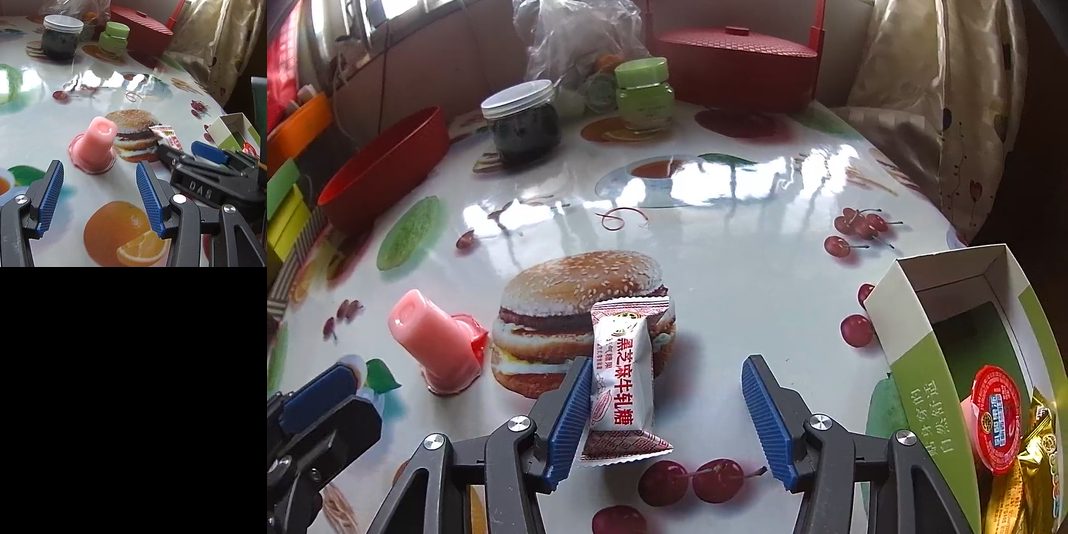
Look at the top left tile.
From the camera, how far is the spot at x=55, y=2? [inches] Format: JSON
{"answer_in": 10.6}

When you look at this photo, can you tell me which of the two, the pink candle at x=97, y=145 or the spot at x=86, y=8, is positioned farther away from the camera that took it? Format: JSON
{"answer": "spot at x=86, y=8"}

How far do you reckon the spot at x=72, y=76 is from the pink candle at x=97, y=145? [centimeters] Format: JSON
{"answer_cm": 14.7}

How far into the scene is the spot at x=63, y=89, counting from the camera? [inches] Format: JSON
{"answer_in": 8.5}

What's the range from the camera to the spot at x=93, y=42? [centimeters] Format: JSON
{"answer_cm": 35.5}

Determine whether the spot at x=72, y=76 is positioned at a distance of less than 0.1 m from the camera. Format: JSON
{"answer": false}

